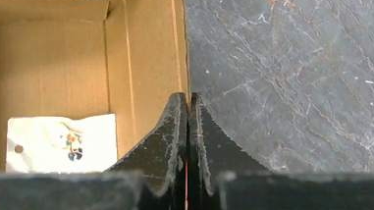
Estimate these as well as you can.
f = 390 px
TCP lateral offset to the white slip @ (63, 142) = left 9.0 cm
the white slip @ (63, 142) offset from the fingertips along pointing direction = 4.6 cm
